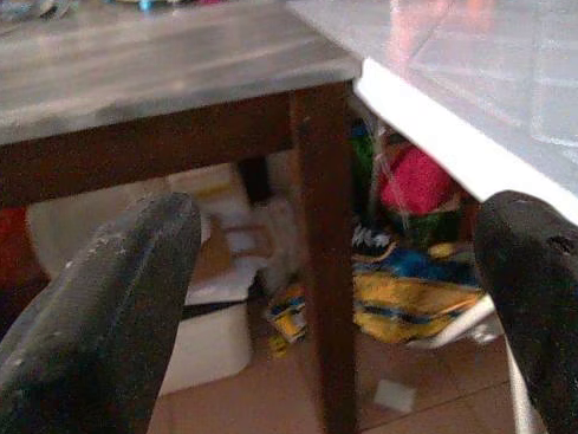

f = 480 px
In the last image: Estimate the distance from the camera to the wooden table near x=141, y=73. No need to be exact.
48cm.
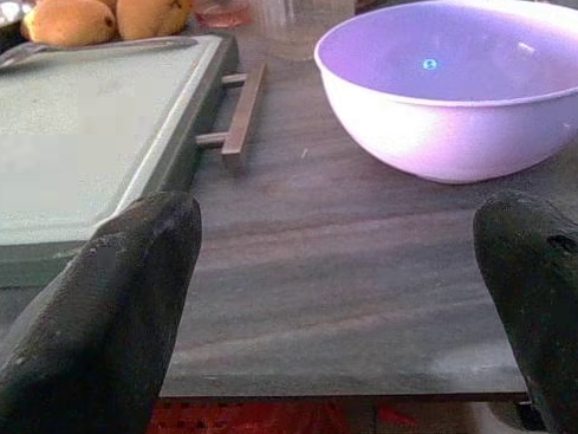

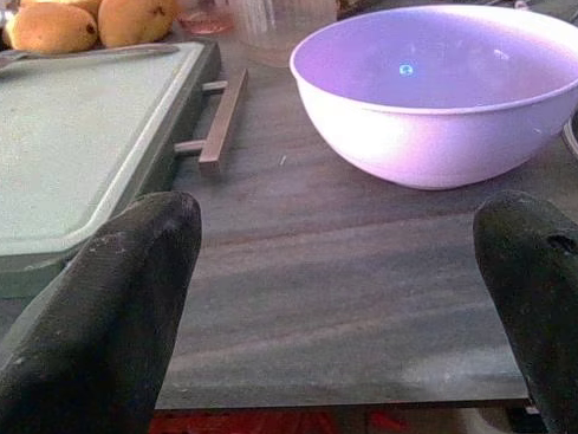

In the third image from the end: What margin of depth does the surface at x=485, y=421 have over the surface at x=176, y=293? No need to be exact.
78cm.
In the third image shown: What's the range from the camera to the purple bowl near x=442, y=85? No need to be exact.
26cm.
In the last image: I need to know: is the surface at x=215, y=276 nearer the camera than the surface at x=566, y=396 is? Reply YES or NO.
NO.
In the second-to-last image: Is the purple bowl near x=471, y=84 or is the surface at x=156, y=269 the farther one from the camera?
The purple bowl near x=471, y=84.
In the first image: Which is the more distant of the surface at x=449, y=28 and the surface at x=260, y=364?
The surface at x=260, y=364.
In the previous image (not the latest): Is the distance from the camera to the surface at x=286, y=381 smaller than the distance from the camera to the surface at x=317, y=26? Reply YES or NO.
YES.
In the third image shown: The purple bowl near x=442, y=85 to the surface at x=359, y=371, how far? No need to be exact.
17cm.
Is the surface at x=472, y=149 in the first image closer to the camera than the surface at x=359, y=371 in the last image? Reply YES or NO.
NO.
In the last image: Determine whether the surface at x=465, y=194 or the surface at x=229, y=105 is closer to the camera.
The surface at x=465, y=194.
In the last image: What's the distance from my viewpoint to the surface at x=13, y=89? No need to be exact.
37cm.
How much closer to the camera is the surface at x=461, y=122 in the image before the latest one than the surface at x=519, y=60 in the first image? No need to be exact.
22cm.
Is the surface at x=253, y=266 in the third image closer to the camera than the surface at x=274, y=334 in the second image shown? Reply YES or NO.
NO.
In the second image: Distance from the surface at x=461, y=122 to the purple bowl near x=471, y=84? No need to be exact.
10cm.
